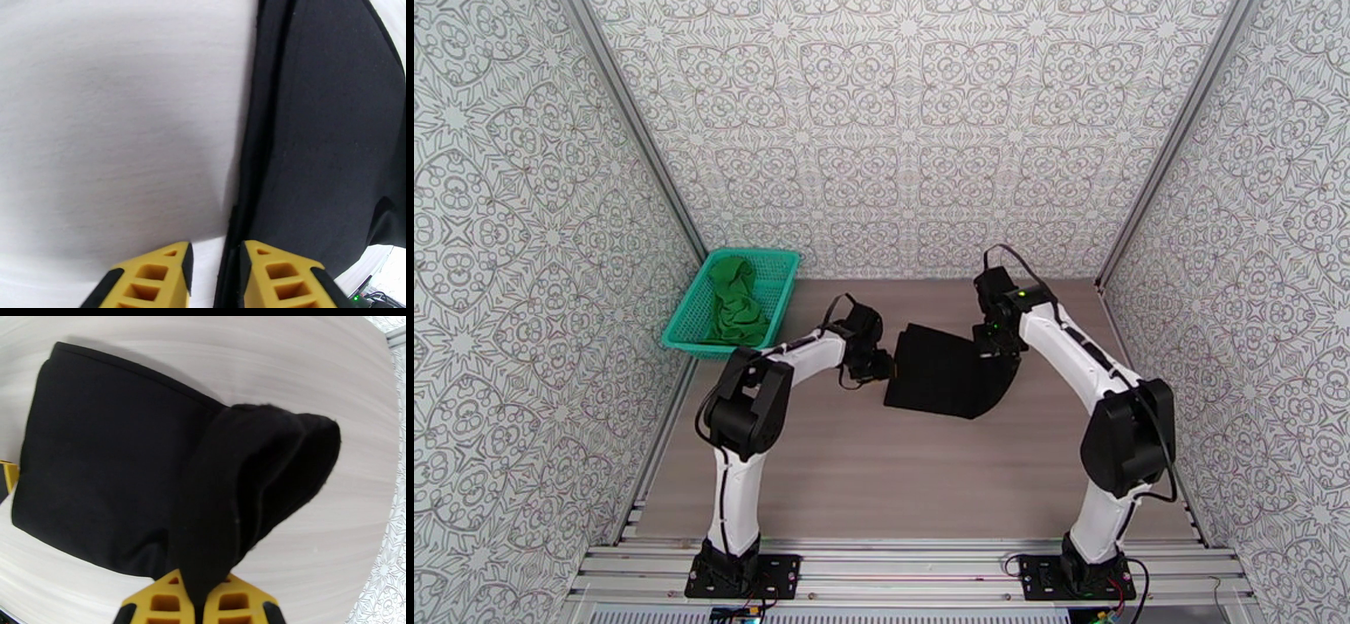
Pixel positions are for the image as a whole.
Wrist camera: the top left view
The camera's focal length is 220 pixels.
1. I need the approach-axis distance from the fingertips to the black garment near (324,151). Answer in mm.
roughly 34 millimeters
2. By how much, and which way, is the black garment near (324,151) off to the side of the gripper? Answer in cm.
6.1 centimeters to the right
